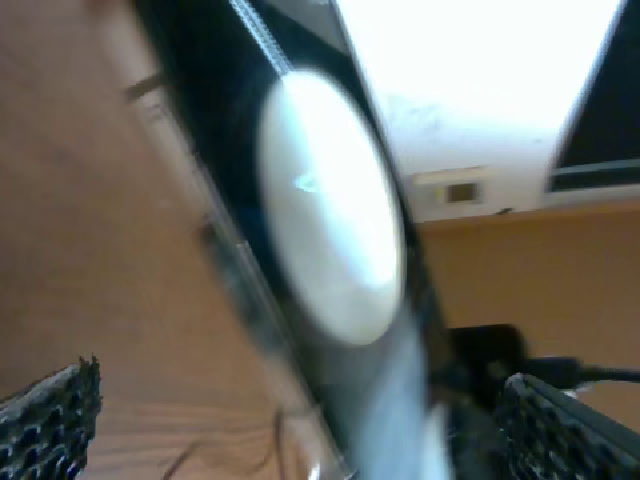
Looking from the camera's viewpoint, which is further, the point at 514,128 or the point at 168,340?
the point at 514,128

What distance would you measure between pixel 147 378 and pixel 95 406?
202mm

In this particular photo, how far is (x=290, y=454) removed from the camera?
1.619ft

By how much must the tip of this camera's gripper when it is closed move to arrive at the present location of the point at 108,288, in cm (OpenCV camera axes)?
(-12.3, -0.5, 15.9)

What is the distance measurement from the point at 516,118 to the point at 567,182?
0.379 m

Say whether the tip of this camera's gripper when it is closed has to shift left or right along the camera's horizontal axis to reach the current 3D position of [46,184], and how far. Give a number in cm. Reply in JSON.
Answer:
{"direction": "left", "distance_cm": 13.8}

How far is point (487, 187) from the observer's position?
815 mm

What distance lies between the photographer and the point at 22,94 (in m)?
0.209

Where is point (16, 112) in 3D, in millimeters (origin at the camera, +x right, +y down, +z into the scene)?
(-149, -63, 206)

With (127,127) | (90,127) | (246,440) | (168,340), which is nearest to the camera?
(90,127)

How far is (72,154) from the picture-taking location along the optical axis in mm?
237

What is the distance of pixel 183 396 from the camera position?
12.33 inches

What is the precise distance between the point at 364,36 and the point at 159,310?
0.370m

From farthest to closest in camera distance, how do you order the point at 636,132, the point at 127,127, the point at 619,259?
the point at 619,259 > the point at 636,132 > the point at 127,127

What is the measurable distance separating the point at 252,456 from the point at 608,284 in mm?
740

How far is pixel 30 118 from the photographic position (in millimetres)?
212

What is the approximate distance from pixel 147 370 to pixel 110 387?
0.110 feet

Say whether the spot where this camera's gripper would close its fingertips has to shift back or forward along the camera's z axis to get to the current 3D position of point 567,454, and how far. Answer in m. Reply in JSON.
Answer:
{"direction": "back", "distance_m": 0.017}

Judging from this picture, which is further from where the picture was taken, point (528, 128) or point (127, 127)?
point (528, 128)

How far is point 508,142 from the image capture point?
678 millimetres

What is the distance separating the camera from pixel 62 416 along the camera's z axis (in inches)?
3.16

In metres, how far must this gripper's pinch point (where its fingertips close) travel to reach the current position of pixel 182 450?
0.260

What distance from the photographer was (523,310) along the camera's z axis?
84.4cm

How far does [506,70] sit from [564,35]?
0.225ft

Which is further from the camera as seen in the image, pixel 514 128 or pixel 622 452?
pixel 514 128

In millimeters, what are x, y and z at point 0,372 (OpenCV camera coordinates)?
(-143, 59, 188)

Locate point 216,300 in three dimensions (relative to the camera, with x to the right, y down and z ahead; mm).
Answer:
(-89, 52, 369)
